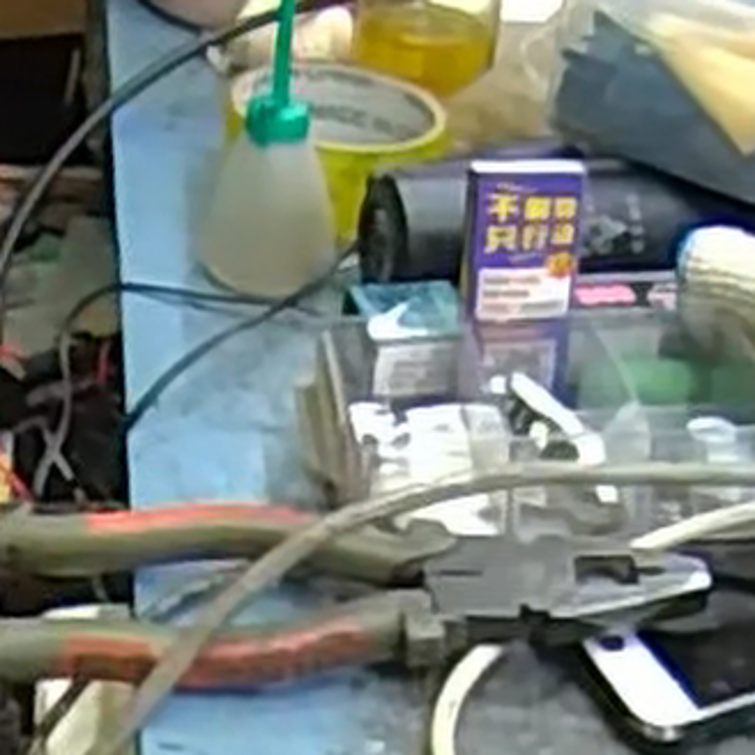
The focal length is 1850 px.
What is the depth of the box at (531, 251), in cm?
60.3
